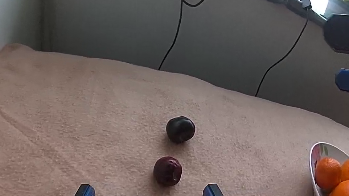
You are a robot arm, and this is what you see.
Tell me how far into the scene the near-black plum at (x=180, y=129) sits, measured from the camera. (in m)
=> Around 0.213 m
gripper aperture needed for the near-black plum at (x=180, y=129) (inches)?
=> Around 1.1 in
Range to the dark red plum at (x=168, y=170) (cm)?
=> Around 17.7 cm
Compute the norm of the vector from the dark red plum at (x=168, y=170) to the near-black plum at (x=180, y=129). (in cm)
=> Around 5.1 cm
